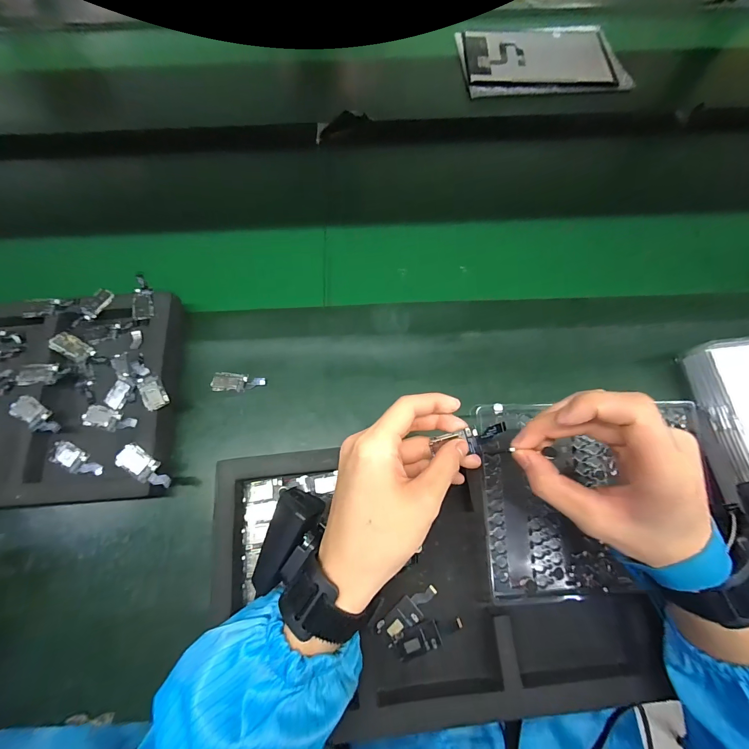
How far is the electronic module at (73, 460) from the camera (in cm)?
35.4
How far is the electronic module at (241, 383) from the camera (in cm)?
38.7
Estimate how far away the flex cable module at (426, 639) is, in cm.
29.5
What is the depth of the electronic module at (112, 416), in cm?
36.2
